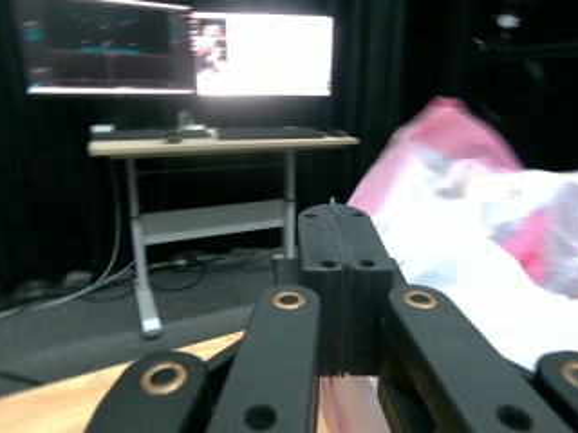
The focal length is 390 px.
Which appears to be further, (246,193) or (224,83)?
(246,193)

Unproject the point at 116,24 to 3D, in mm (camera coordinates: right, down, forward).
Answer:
(-650, -725, 1474)

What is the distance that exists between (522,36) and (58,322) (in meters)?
1.940

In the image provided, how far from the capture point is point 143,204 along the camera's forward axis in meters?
1.789

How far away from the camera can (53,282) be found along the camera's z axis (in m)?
1.821

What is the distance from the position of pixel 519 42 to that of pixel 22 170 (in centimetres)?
193.7

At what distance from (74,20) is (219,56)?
539 mm

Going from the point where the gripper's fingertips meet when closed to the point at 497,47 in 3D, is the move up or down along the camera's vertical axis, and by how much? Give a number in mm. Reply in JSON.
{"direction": "up", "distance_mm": 550}

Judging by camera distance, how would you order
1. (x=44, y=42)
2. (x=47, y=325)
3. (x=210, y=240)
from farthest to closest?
(x=210, y=240) → (x=47, y=325) → (x=44, y=42)

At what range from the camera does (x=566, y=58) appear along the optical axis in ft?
3.609

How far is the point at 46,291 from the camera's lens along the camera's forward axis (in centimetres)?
176.3

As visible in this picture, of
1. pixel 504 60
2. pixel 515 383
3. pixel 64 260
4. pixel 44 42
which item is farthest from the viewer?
pixel 64 260

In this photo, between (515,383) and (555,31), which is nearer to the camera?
(515,383)

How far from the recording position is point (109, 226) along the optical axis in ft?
5.915

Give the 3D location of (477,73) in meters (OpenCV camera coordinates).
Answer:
(0.654, -0.497, 1.348)

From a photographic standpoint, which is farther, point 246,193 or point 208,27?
point 246,193

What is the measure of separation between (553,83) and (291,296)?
1406 mm

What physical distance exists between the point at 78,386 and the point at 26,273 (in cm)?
167.2

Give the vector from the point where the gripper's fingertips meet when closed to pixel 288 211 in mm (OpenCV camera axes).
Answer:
(-14, -30, 1840)

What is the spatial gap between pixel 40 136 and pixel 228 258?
3.424 ft

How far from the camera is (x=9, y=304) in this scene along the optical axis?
5.421 feet

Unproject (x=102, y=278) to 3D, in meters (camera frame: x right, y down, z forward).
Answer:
(-0.864, 0.289, 1.812)

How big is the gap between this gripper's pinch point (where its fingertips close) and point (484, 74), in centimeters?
150.6

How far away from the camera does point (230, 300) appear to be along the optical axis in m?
1.740

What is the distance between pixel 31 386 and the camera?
4.031ft

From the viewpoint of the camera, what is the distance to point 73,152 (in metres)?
1.725

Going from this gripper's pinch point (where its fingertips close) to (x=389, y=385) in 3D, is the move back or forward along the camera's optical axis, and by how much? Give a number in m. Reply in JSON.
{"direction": "back", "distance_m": 0.037}
